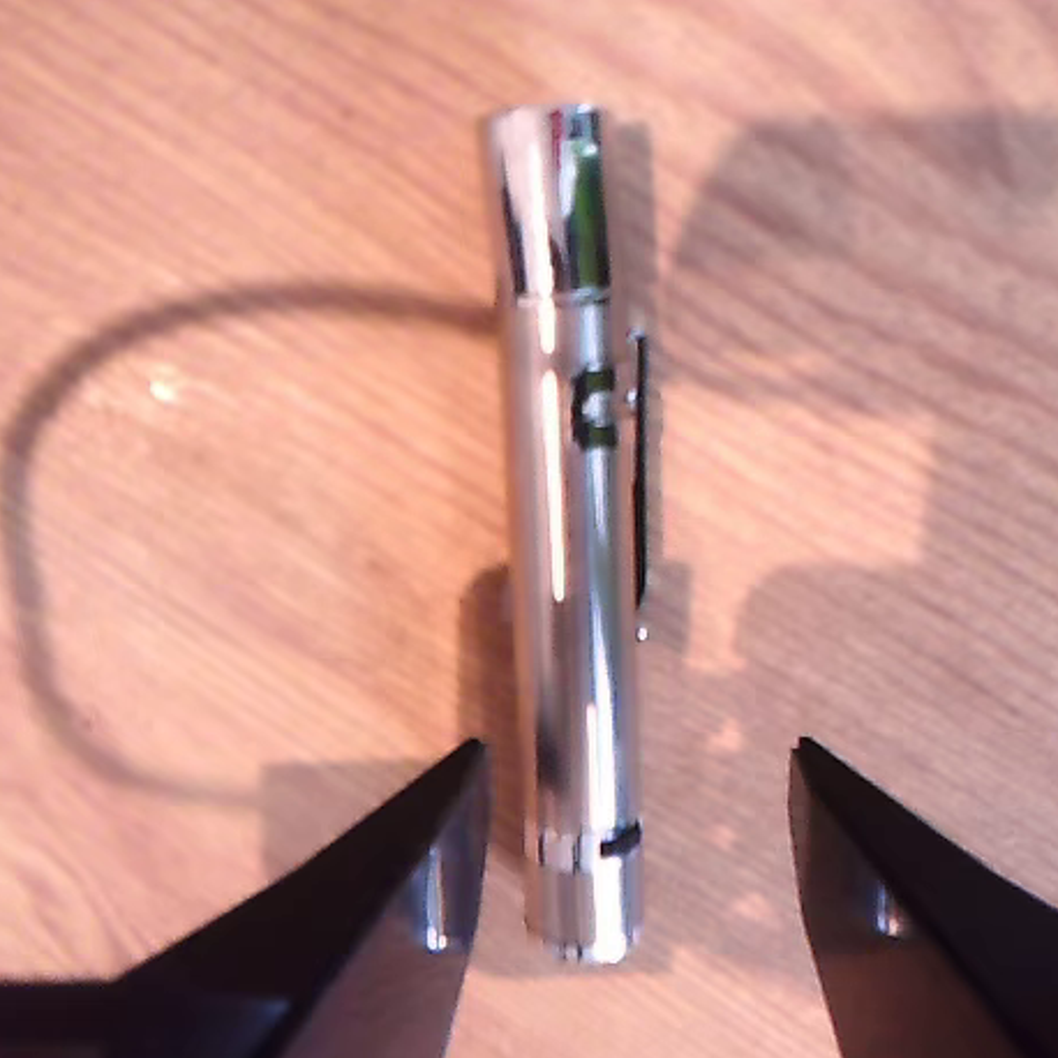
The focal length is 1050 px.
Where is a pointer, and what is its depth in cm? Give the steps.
Position in the image: (574, 620)
Endpoints: (556, 107), (605, 961)
Size in pixels = √((605 − 556)² + (961 − 107)²) = 855 px
True size ≈ 10.9 cm
Depth = focal length × true size ÷ size in pixels = 1050 × 10.9 ÷ 855 = 13.4 cm
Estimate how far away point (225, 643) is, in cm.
14.8
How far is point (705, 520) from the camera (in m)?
0.15
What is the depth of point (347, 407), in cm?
14.3
